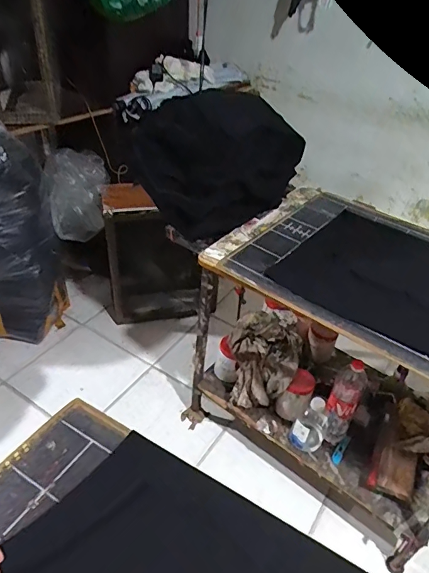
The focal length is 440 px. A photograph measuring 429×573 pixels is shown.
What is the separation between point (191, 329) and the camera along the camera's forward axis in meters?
1.989

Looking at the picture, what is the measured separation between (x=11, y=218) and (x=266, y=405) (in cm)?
115.7

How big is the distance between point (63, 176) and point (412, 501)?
1860 millimetres

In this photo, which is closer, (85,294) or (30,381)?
(30,381)

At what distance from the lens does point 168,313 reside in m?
2.078

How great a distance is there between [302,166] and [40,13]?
1510mm

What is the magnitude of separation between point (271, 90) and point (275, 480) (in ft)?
6.282

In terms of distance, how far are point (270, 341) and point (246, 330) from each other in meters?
0.089

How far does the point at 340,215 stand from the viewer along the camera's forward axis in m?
1.340

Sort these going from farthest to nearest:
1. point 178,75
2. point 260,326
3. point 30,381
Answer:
point 178,75, point 30,381, point 260,326

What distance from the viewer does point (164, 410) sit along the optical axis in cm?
165.9

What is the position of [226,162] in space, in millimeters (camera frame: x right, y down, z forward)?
(30, -307, 1093)

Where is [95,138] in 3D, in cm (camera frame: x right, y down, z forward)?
(-56.9, -70.4, 210.9)

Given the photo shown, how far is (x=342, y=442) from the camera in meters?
1.391

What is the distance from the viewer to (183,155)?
113.7 cm

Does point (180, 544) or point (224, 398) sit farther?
point (224, 398)

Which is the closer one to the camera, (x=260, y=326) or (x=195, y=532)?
(x=195, y=532)

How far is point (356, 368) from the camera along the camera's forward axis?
4.090ft

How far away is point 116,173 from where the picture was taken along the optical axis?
2.100m

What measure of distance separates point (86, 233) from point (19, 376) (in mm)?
684

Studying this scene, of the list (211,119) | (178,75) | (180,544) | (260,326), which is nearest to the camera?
(180,544)

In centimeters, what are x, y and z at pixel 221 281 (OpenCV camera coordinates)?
(3.5, -2.3, 211.6)

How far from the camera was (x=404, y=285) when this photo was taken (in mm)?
1080
